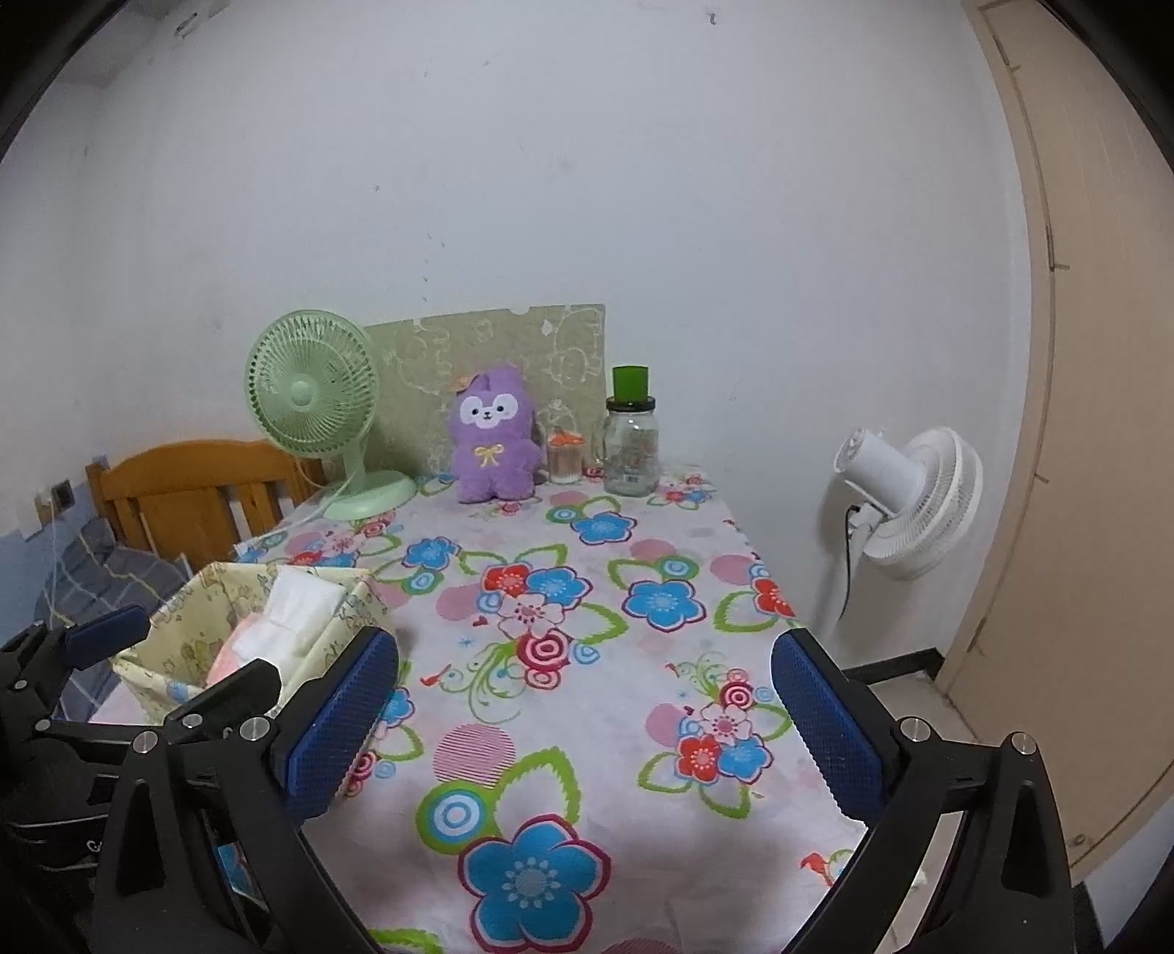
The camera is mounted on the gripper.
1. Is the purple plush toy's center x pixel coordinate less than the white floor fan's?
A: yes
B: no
A
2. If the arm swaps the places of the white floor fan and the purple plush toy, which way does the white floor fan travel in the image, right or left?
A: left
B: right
A
